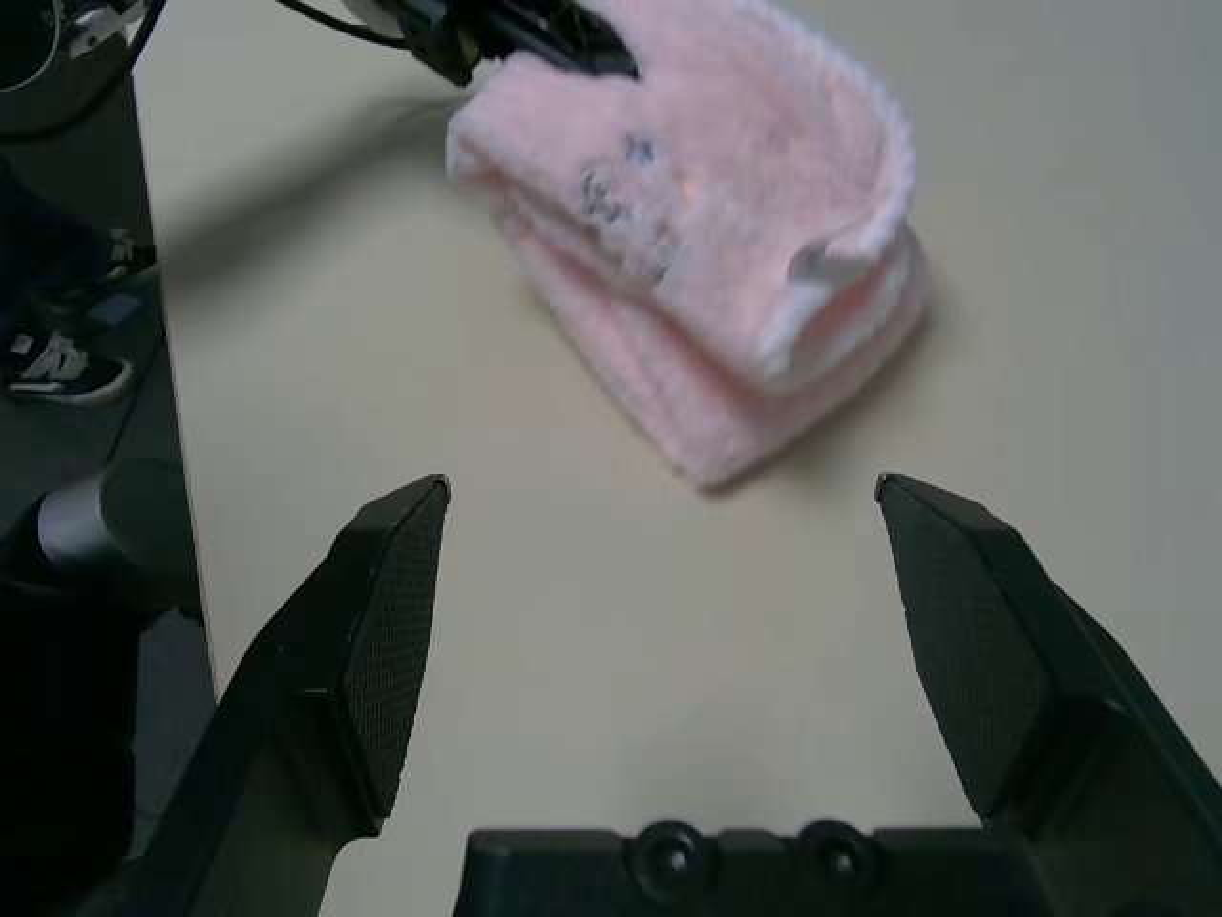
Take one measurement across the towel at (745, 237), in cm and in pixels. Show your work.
True size: about 13.7 cm
Edge pixels: (631, 78), (855, 390)
Size in the image = sqrt((855 - 631)^2 + (390 - 78)^2) = 384 px
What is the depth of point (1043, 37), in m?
0.356
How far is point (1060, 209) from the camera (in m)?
0.311
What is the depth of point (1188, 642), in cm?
23.3
